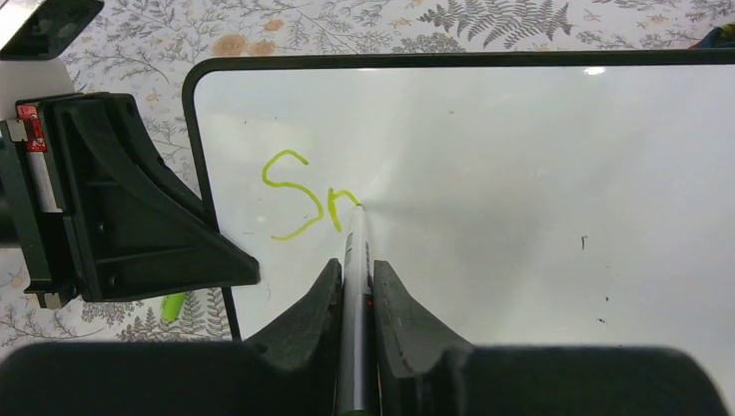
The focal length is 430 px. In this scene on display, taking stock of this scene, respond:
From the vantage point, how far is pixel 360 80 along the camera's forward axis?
19.2 centimetres

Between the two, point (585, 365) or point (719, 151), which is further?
point (719, 151)

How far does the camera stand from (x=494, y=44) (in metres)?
0.443

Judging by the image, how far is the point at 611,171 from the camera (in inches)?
7.87

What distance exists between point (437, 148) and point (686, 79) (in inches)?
4.17

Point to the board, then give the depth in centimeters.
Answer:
[554, 203], 20.9 centimeters

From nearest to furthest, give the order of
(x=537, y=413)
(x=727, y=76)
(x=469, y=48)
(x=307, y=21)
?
(x=537, y=413)
(x=727, y=76)
(x=469, y=48)
(x=307, y=21)

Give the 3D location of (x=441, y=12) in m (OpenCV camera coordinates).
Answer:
(0.081, -0.212, 0.473)

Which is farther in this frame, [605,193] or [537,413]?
[605,193]

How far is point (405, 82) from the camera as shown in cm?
19.1

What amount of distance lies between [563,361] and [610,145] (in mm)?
191

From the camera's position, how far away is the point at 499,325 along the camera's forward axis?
0.797 ft

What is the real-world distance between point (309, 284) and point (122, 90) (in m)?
0.375

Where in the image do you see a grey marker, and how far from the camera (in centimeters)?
(355, 239), 17.9 centimeters

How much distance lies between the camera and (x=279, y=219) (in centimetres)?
22.3

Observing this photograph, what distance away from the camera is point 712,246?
0.700 feet

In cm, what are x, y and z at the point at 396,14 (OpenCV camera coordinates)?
(3.2, -21.3, 48.0)

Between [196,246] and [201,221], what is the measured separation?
0.044ft

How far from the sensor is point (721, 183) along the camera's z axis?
7.81 inches
